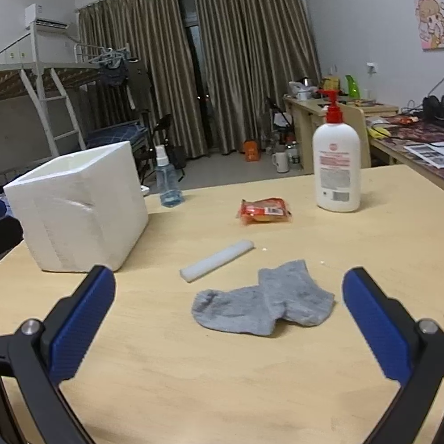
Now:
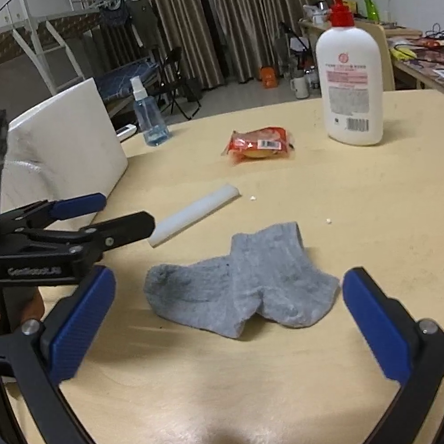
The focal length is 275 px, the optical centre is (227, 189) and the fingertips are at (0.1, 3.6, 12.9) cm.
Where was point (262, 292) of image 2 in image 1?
[285, 302]
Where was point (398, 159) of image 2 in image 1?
[372, 221]
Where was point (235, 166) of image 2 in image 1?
[246, 227]
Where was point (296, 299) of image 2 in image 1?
[308, 307]
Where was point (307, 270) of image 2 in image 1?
[313, 289]
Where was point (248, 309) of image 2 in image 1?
[278, 312]
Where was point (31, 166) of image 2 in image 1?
[84, 207]
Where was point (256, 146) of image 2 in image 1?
[264, 212]
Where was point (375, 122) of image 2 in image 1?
[354, 194]
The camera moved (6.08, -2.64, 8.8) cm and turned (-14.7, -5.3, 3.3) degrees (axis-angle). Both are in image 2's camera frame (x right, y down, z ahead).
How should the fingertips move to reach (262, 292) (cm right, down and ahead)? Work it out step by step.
Match in image 1: (285, 302)
Lens distortion: too large to triangulate
Depth by eye ~ 16.8 cm
Right of the camera ~ 2.2 cm
Down from the camera ~ 6.6 cm
Offset = (right, down, depth) - fingertips = (2.2, 6.6, 16.8) - (0.1, 3.6, 12.9) = (2.1, 3.0, 3.9) cm
Is that point where the fingertips would close? no
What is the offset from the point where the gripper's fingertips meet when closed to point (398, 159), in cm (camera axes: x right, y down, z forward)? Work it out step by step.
Match in image 1: (372, 221)
Lens distortion: too large to triangulate
Depth by eye ~ 27.0 cm
Right of the camera ~ 19.6 cm
Down from the camera ~ -3.4 cm
Offset = (right, down, depth) - fingertips = (19.6, -3.4, 27.0) - (0.1, 3.6, 12.9) = (19.5, -7.0, 14.1) cm
Is that point where the fingertips would close? no
